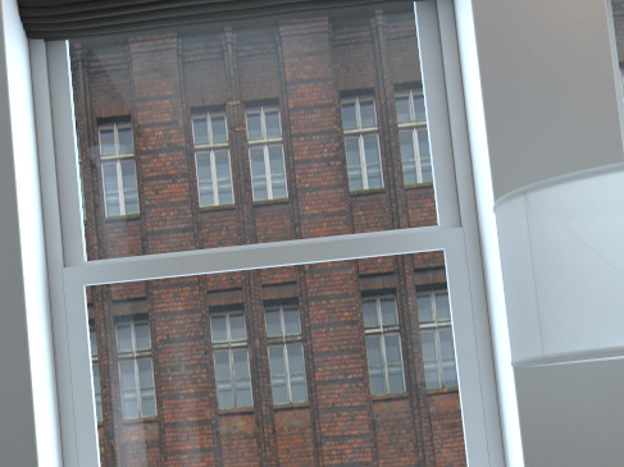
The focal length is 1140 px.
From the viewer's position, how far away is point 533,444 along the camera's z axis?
3.34 meters

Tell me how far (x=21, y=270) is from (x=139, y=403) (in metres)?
0.61

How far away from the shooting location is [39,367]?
347cm

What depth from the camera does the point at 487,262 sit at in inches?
144

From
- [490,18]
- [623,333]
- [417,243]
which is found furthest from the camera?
[417,243]

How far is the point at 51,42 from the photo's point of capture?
3890 millimetres

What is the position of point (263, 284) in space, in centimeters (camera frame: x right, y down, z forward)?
(-16, 17, 374)

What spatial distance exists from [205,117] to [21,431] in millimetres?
1229

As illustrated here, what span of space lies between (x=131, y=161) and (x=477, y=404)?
1.40 m

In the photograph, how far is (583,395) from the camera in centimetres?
336

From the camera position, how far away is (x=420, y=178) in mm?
3831

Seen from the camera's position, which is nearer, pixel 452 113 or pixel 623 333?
pixel 623 333

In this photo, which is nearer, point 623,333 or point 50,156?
point 623,333

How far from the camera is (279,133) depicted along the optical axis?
3.85 m

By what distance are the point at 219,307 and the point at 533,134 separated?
113cm

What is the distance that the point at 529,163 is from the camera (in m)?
3.46

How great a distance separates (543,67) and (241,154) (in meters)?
1.02

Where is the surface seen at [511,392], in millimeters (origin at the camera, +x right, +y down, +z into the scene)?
(598, 477, 3419)

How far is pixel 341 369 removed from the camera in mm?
3701

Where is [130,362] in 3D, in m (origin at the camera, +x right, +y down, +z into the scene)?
(-0.60, 0.43, 3.70)

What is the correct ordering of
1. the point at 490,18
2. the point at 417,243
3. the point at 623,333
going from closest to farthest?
1. the point at 623,333
2. the point at 490,18
3. the point at 417,243

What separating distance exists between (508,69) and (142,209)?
4.15 feet
